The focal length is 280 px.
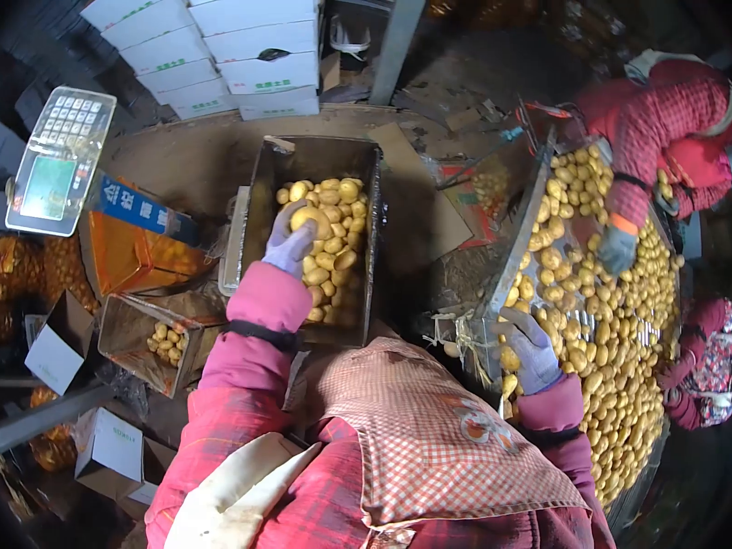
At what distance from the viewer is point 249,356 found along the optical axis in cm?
28.8

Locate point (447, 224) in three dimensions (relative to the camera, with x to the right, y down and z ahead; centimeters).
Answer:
(36.3, -22.2, 120.0)

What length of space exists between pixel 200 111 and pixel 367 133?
87.5 centimetres

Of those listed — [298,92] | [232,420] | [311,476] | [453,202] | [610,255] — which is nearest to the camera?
[311,476]

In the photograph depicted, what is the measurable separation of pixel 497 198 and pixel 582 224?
64.3 cm

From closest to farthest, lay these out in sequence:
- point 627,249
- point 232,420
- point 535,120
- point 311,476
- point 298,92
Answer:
1. point 311,476
2. point 232,420
3. point 627,249
4. point 535,120
5. point 298,92

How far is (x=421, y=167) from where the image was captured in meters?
1.174

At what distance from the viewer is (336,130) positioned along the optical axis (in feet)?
4.009

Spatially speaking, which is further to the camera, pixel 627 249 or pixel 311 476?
pixel 627 249

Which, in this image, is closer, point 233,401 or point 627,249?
point 233,401

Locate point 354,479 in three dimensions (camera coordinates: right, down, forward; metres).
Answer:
(-0.007, 0.122, 0.135)

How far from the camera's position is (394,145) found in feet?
3.888

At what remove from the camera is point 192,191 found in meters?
1.095

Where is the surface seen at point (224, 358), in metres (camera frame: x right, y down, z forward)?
(-0.159, 0.096, 0.280)

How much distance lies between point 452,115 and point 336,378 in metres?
1.387

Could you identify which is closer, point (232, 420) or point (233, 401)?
point (232, 420)

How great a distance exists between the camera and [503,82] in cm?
136.9

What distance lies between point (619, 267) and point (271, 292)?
0.709 m

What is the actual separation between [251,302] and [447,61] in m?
1.562

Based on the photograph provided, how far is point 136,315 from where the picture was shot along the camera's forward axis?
0.624 meters

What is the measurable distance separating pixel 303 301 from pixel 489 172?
3.529 ft

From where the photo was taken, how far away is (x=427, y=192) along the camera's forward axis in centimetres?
119.1

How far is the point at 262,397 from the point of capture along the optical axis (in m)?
0.264
